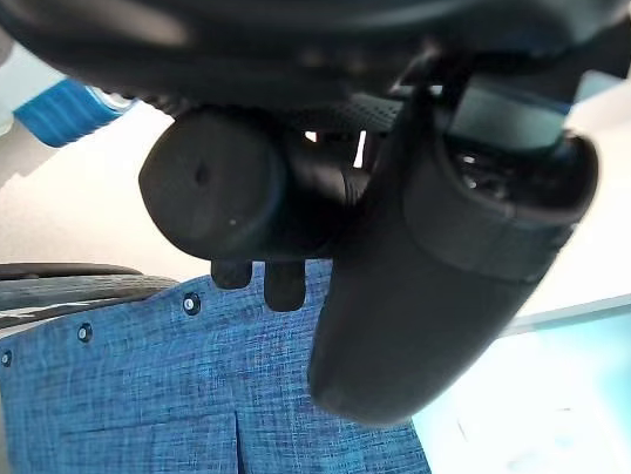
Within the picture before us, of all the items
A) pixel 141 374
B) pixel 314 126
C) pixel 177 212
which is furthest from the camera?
pixel 141 374

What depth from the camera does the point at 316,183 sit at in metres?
0.072

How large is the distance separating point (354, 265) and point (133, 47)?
44mm

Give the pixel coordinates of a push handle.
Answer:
(228, 184)

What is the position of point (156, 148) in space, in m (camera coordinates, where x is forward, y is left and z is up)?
(0.067, 0.030, 0.017)

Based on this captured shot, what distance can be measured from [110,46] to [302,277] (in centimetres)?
9.4

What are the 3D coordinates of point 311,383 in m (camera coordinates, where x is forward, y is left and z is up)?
(0.075, 0.001, -0.031)

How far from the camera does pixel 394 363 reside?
0.061 metres

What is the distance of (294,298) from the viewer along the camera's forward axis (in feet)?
0.425

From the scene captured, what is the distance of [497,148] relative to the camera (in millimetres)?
50

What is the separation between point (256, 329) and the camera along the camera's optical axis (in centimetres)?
21.9

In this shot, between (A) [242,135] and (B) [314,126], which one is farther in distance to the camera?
(B) [314,126]

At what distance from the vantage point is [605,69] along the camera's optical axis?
4.7 cm

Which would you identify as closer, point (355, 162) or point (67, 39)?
point (67, 39)

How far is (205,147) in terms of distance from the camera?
61 mm

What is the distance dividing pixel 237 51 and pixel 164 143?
0.093ft

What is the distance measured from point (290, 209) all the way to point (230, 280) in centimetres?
7.7

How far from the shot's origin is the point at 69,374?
286mm
